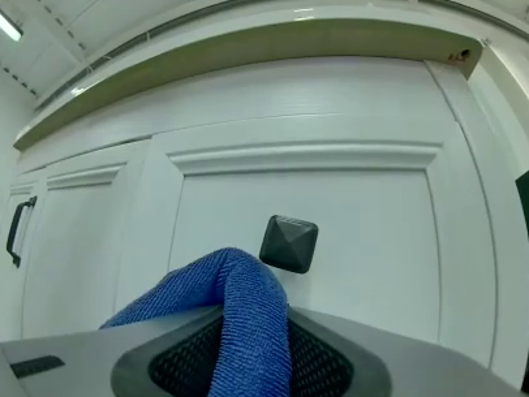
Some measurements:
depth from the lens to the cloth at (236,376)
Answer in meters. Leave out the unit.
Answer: 0.07
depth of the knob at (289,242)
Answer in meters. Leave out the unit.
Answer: 0.11
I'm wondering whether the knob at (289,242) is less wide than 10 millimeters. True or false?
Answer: false
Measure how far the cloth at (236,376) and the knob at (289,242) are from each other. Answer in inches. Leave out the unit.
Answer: 3
